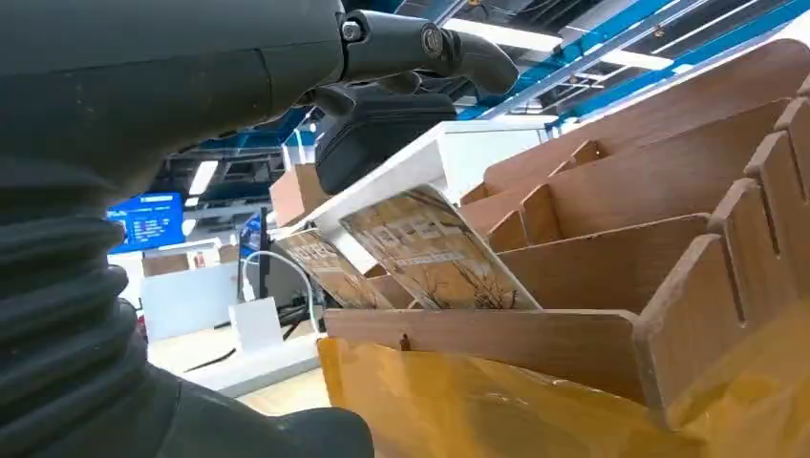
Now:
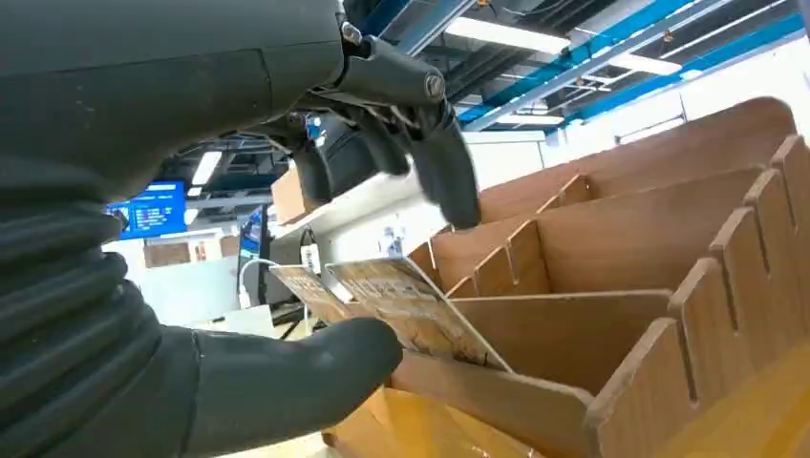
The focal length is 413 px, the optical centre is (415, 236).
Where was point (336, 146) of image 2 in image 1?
[336, 140]
